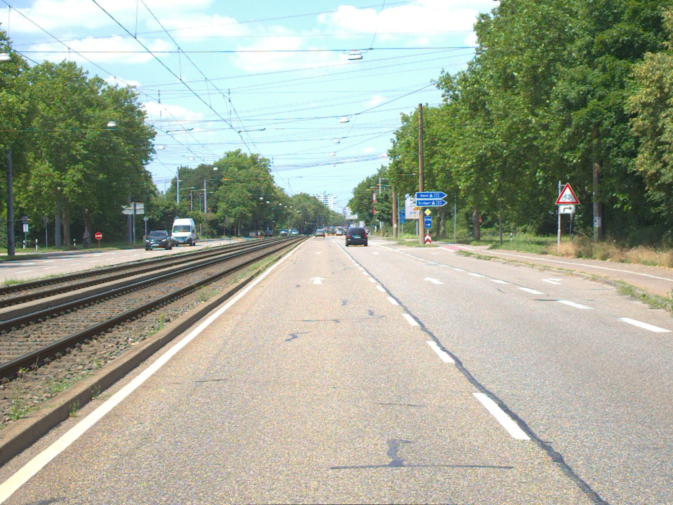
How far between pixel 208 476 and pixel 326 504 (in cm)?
117

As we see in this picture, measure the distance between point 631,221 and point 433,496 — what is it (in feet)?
207

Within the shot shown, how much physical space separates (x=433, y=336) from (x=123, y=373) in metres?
7.50

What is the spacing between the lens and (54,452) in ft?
33.6

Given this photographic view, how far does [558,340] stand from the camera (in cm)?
2050

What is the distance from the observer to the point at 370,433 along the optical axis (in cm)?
1120

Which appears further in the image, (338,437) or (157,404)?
(157,404)

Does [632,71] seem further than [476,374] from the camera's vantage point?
Yes

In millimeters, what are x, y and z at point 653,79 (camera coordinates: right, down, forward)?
(10006, -5423, 45442)

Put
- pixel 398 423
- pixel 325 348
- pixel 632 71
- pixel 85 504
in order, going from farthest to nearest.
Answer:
pixel 632 71, pixel 325 348, pixel 398 423, pixel 85 504

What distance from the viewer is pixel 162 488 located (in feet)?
29.2

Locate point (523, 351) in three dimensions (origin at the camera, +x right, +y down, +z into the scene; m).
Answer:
(2.46, 1.29, 18.97)

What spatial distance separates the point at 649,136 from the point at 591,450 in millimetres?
38427

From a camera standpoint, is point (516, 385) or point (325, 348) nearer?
point (516, 385)

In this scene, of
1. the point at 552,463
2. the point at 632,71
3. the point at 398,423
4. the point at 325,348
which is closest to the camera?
the point at 552,463

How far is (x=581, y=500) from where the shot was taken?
8.42 m

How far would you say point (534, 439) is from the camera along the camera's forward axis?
10845mm

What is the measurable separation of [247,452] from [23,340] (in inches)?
440

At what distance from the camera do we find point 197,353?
18.4 meters

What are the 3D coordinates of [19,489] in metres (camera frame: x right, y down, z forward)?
(-1.94, 1.44, 8.85)

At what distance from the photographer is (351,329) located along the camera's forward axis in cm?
2271

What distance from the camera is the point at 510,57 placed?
74.6 meters

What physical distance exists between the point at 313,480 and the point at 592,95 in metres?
45.9
